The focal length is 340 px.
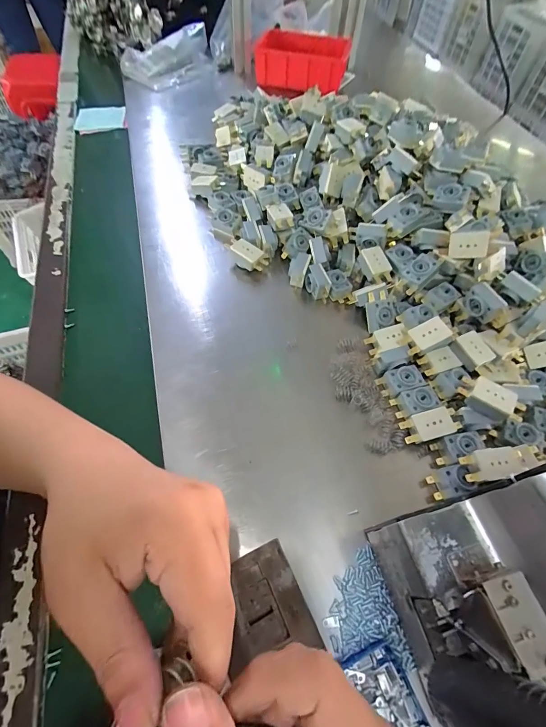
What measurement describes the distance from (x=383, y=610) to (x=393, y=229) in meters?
0.392

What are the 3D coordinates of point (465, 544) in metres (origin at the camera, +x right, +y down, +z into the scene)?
(0.125, 0.117, 0.218)

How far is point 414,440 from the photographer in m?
0.328

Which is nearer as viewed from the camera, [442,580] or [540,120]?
[442,580]

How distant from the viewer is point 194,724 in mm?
110

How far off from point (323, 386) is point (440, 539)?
180mm

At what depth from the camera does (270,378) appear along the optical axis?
14.60 inches

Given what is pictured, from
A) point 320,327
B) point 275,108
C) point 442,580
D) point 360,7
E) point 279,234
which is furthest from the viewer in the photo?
point 360,7

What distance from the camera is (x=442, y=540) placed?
0.220m

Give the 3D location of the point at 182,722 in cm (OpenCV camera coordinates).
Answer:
(-3.0, 11.8, 11.0)

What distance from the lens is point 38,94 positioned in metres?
1.582

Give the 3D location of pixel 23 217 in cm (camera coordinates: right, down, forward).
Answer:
(-90.5, -53.1, 124.6)

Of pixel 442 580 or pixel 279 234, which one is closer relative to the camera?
pixel 442 580

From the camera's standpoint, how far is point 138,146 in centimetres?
61.7

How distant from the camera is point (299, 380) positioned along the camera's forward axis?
370 mm

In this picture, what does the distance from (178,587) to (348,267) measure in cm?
40.6

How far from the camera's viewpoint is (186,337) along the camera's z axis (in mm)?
397

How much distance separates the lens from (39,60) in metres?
1.514

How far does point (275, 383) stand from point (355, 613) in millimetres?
212

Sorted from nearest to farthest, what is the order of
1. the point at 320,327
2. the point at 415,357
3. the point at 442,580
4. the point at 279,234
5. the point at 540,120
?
the point at 442,580 < the point at 415,357 < the point at 320,327 < the point at 279,234 < the point at 540,120

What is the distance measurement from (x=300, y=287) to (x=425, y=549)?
32.2cm

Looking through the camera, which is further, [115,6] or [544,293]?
[115,6]

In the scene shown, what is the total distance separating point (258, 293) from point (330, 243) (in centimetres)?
12.1
